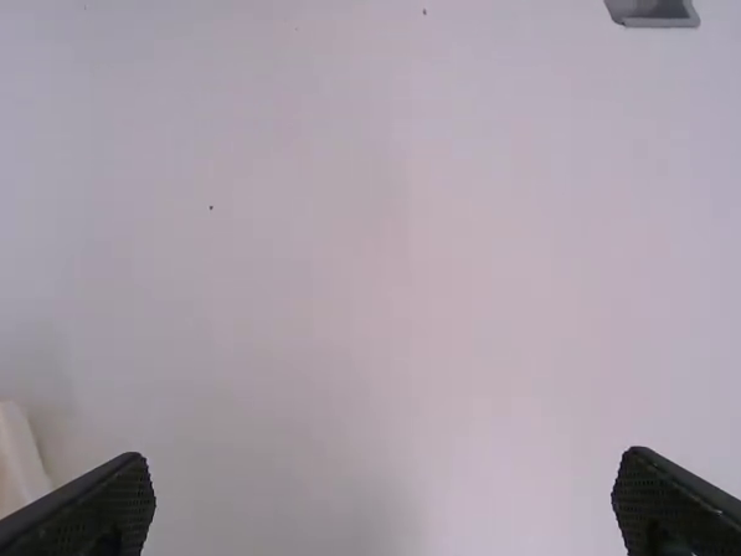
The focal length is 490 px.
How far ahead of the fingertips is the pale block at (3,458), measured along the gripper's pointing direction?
That'd be 3.7 centimeters.

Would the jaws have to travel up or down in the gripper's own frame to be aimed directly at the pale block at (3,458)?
Shift down.

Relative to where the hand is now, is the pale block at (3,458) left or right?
Left.

